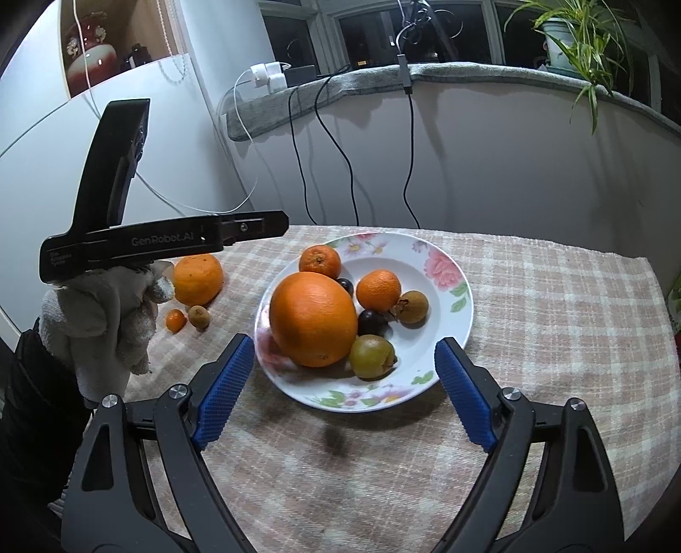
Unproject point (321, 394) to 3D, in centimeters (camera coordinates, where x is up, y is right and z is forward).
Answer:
(-8.3, -1.4, 15.9)

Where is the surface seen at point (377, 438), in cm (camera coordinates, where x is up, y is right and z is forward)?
(-11.6, 2.4, 15.0)

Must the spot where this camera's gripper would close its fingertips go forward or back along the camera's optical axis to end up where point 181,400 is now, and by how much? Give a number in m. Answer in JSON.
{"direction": "back", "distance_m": 0.064}

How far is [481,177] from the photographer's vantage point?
0.387m

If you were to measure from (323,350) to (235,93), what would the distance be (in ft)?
2.183

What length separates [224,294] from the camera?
0.999ft

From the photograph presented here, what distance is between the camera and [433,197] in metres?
0.456

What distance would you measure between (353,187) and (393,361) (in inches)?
16.23

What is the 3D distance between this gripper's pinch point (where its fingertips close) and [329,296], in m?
0.051

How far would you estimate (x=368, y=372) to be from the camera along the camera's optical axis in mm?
167

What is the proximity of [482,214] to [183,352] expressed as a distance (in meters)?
0.516

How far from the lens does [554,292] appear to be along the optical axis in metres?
0.191

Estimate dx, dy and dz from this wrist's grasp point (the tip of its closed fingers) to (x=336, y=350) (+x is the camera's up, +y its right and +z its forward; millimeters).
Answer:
(-18, -5, 41)

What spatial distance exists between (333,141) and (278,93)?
15.0cm

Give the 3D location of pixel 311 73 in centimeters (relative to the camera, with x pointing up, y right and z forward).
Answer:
(39.3, -6.3, 41.9)

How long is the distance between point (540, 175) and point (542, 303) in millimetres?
278

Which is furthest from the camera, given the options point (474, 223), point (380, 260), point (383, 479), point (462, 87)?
point (474, 223)

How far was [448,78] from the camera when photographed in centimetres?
29.2

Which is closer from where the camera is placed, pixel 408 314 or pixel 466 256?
pixel 408 314

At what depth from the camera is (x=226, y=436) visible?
166 millimetres

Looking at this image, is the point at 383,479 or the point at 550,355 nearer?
the point at 383,479

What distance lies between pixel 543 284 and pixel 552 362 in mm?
86

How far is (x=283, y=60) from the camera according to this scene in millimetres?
739

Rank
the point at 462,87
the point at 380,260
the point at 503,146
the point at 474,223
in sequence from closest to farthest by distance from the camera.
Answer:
the point at 380,260 < the point at 462,87 < the point at 503,146 < the point at 474,223

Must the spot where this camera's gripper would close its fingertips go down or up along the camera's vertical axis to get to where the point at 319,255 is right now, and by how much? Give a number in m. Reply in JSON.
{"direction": "up", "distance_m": 0.048}

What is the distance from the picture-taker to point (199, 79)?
42.7 centimetres

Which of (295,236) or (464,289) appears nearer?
(464,289)
